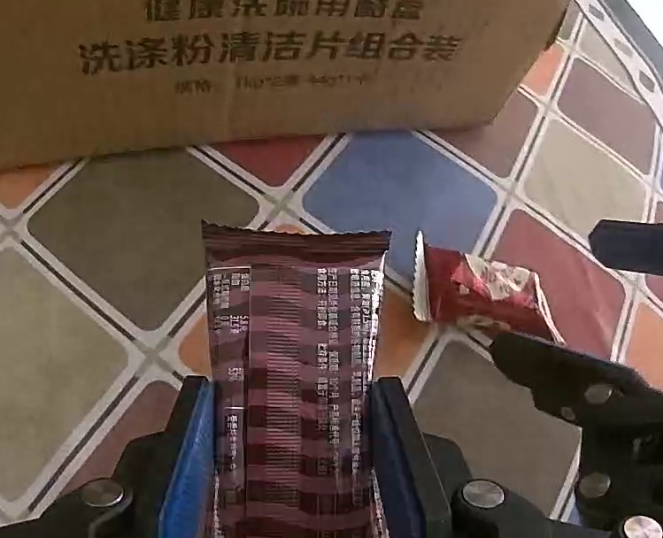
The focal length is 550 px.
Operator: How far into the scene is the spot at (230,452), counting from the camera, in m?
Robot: 0.113
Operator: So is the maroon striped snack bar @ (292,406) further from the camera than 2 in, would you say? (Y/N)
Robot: Y.
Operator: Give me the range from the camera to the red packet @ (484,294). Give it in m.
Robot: 0.184
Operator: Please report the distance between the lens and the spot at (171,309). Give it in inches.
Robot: 7.0
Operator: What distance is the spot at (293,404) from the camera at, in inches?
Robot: 4.6
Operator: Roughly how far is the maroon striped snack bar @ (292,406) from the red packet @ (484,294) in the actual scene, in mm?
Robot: 94
